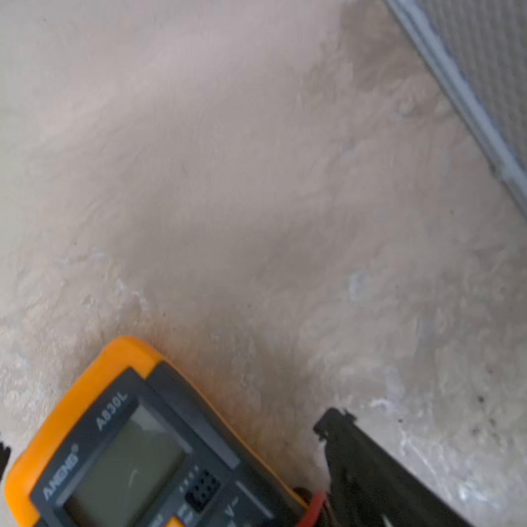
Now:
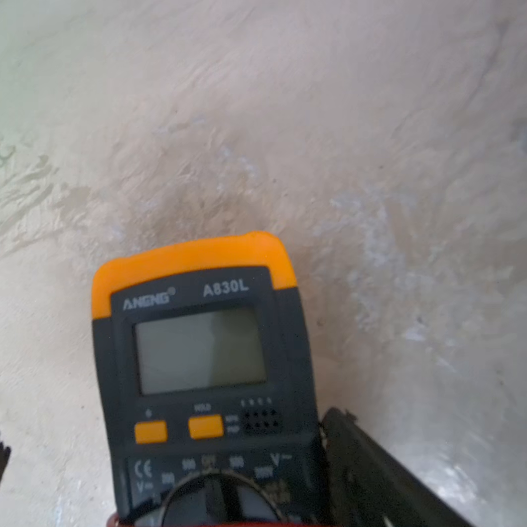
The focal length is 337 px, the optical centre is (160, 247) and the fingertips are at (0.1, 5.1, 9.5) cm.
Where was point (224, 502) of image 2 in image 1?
out of view
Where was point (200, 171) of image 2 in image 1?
[99, 302]
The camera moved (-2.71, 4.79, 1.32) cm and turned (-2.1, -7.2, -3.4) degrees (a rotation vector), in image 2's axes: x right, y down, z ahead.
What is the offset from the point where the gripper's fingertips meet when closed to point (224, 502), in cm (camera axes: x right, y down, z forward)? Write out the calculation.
Match in image 1: out of view, so can't triangulate
Depth ≈ 8.6 cm
Right of the camera ≈ 1.6 cm
Down from the camera ≈ 6.1 cm
Offset = (right, down, depth) - fingertips = (1.6, 6.1, 8.6) - (0.1, 5.1, 9.5) = (1.5, 1.0, -0.9) cm
Would the fingertips close on that exact spot? yes
